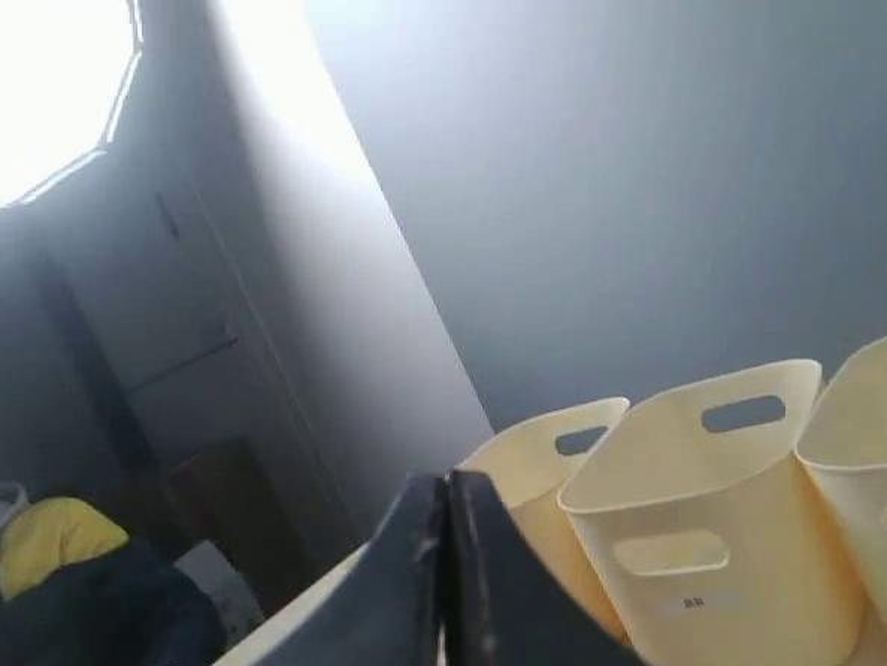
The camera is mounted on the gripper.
* **L/R of the bins located at (x=693, y=508) w.r.t. gripper:** right
